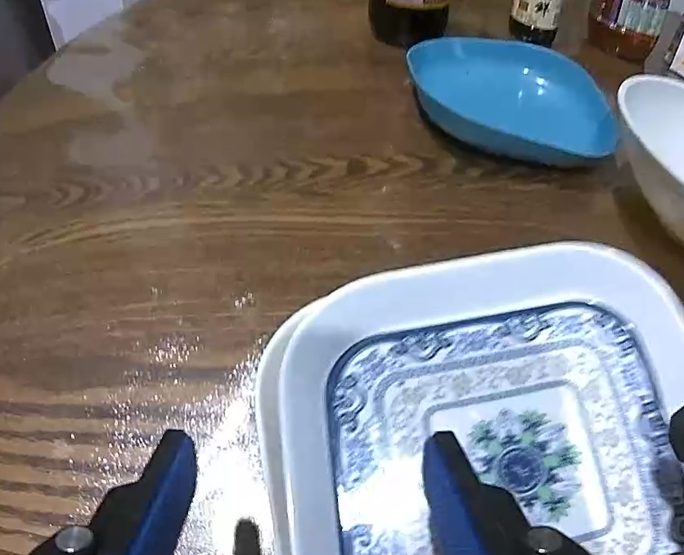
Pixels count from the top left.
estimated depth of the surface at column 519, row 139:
242 millimetres.
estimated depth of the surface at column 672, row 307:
149 millimetres.
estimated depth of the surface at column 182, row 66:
346 millimetres.
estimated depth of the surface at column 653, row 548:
111 millimetres.
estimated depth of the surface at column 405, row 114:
299 millimetres.
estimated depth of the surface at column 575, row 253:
162 millimetres.
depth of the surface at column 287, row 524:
108 millimetres.
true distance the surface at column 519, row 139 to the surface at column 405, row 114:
82 millimetres.
